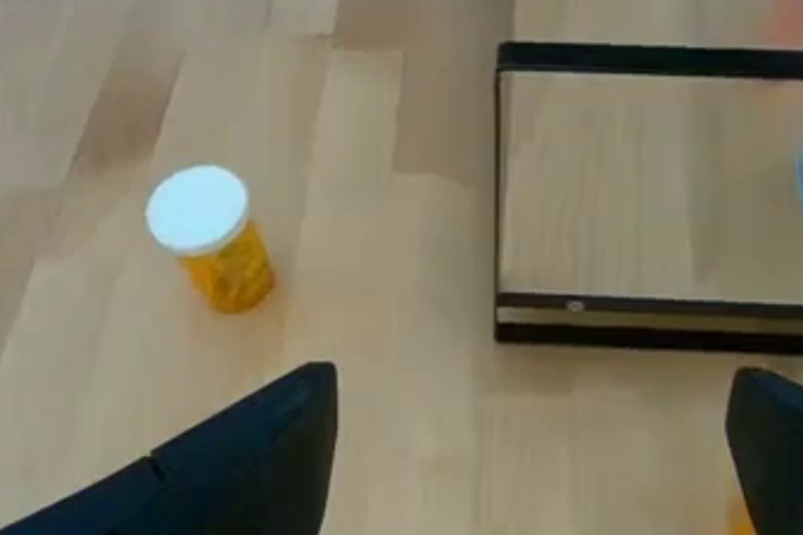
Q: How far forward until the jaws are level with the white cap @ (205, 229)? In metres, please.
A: 0.226m
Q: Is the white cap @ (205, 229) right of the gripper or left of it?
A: Left
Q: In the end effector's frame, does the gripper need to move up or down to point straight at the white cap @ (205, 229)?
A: Down
